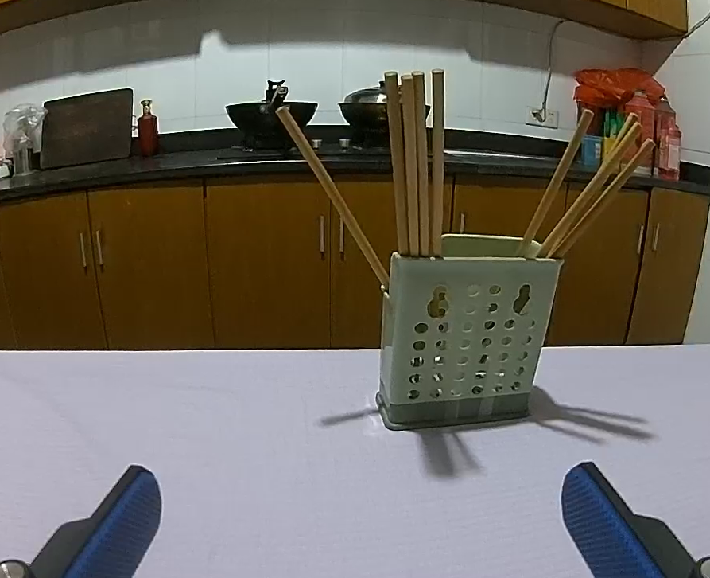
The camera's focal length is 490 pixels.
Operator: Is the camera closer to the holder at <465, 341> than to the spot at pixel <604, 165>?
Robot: no
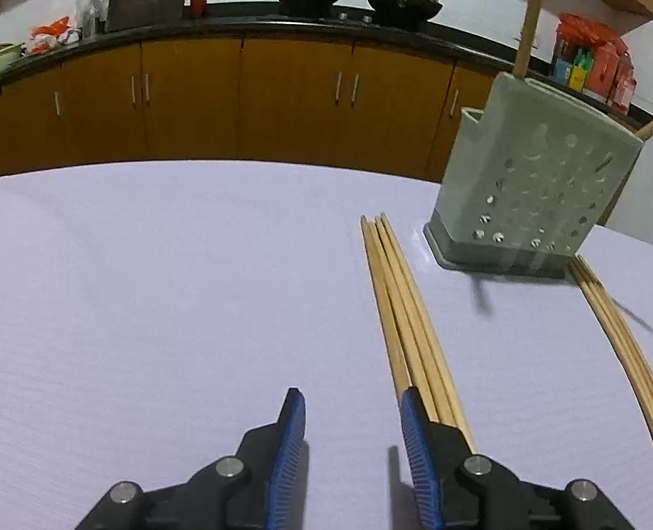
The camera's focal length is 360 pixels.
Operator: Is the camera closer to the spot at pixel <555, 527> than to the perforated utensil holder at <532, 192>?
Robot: yes
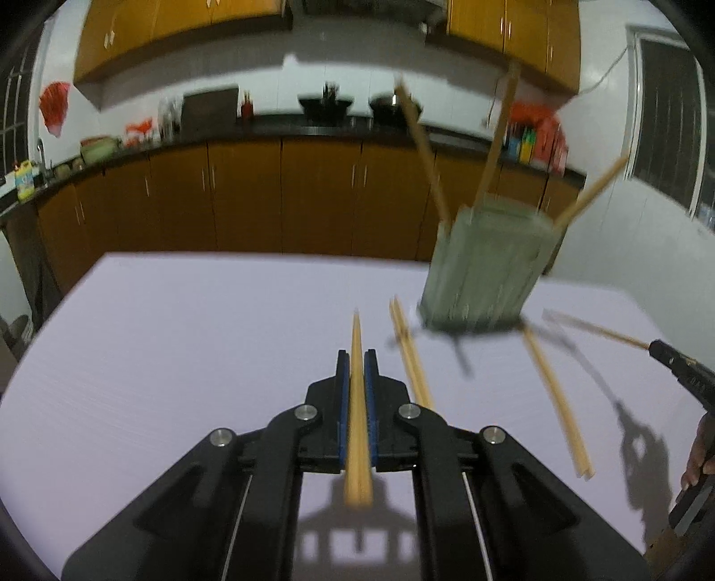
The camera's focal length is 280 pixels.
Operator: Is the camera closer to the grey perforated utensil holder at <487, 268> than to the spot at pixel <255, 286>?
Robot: yes
